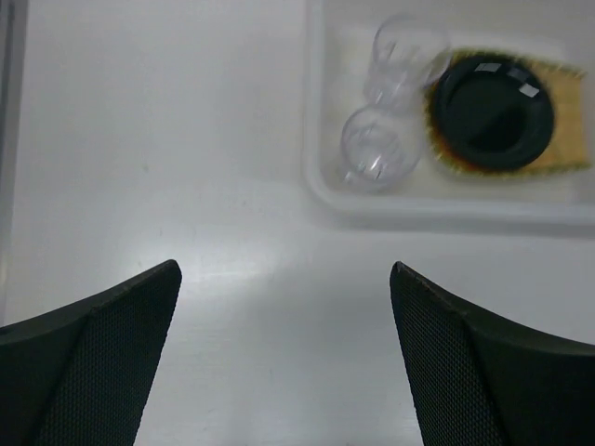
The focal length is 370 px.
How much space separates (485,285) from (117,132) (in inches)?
19.54

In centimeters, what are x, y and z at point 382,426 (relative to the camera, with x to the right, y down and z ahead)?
(9.8, 23.2, 42.0)

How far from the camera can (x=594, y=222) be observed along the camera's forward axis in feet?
1.128

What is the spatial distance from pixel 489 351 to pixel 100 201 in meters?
0.461

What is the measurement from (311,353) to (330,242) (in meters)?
0.134

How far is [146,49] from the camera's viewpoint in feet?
1.545

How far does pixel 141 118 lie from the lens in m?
0.455

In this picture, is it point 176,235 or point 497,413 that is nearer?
point 497,413

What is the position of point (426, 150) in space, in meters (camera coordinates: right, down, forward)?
(0.167, -0.098, 0.471)

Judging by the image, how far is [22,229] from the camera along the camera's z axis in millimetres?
426

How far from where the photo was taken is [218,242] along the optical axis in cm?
43.8

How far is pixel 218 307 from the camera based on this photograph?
42.8 cm

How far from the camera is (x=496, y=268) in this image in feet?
1.497

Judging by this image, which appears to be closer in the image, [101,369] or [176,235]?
[101,369]

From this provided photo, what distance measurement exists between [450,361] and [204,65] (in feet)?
1.574

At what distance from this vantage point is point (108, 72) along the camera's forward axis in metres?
0.463

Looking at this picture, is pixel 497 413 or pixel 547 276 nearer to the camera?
pixel 497 413
